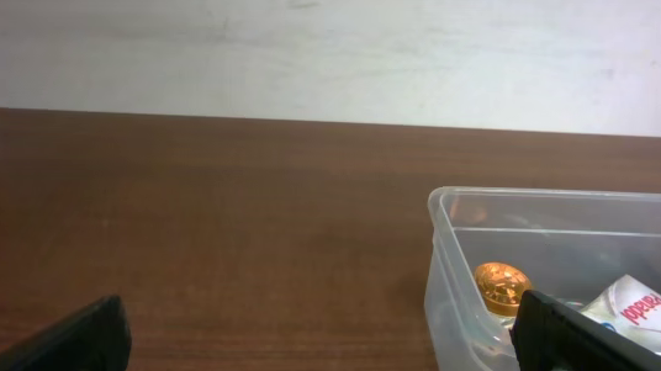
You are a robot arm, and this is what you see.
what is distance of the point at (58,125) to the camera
56.2 centimetres

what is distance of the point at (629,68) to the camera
57.6 centimetres

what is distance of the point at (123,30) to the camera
54.4 centimetres

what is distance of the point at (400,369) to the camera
27.2 centimetres

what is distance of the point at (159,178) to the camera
45.9 centimetres

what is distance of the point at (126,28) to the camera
54.3 centimetres

